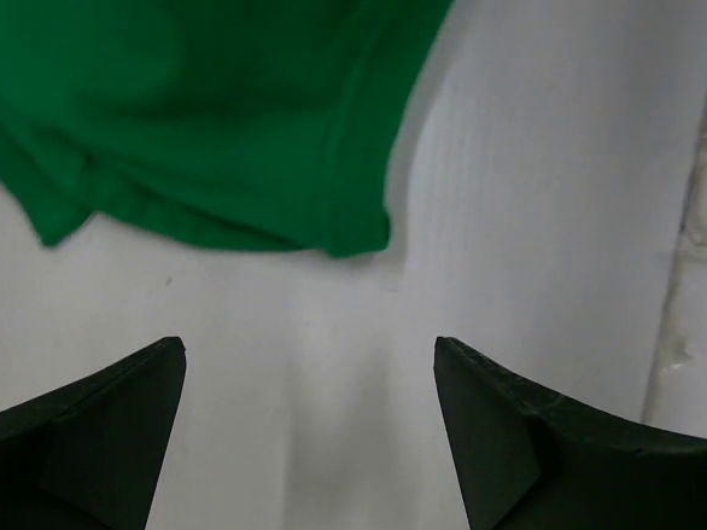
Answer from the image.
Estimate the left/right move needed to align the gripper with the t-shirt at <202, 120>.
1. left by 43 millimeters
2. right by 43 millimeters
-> 1
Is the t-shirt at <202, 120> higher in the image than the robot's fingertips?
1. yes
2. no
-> 1
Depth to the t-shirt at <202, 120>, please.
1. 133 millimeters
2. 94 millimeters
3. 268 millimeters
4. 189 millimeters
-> 4
